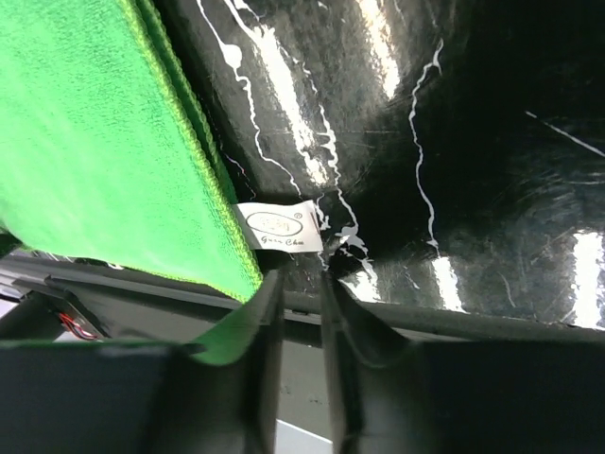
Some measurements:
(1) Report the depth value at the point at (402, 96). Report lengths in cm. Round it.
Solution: 9 cm
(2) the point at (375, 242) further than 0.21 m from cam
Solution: No
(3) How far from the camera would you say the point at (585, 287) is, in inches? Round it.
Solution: 4 in
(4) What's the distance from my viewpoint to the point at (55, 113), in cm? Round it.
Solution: 17 cm
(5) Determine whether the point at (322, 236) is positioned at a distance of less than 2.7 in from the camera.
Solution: No
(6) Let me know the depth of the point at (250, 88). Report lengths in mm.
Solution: 112 mm
